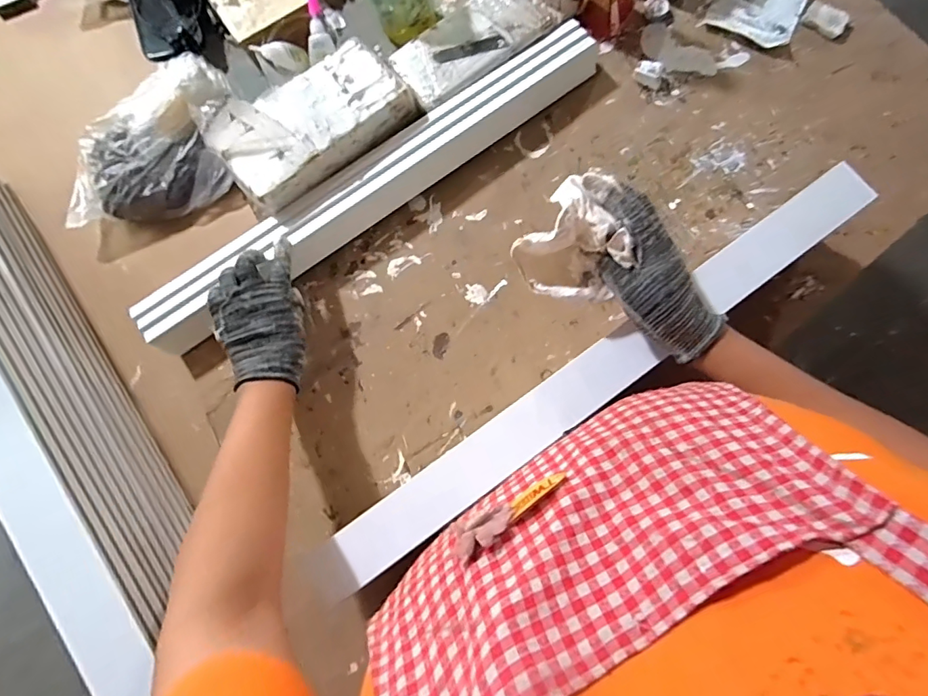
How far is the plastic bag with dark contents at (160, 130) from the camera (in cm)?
62.7
